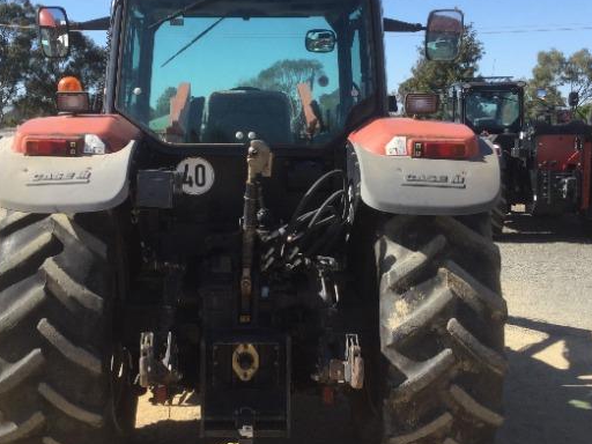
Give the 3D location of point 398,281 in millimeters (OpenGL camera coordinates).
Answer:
(405, -237, -3149)

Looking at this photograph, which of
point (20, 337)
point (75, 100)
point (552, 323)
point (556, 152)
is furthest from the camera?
point (556, 152)

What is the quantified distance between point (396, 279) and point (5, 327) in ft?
5.12

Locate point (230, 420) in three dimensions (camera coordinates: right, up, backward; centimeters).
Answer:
(-27, -82, -320)

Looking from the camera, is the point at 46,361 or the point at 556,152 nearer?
the point at 46,361

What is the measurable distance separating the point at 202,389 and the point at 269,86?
165 cm

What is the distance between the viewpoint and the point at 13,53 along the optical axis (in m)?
47.8

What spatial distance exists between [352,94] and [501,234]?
31.8 feet

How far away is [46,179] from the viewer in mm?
3013

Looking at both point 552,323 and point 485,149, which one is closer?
point 485,149

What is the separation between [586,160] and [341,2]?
9949 mm

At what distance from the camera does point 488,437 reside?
10.7 feet

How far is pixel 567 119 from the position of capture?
15621mm

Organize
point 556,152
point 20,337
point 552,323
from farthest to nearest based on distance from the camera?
point 556,152 > point 552,323 > point 20,337

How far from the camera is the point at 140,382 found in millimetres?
3134

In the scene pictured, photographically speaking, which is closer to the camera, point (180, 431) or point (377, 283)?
point (377, 283)

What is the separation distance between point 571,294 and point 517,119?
25.5 ft

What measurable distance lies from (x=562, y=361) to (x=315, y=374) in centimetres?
327

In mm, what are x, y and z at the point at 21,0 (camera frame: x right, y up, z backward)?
(-16811, 13584, -46382)

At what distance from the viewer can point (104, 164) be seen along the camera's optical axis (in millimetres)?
3089

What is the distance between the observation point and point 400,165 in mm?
3167

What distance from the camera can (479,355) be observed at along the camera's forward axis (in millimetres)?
3097

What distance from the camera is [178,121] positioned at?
389 centimetres
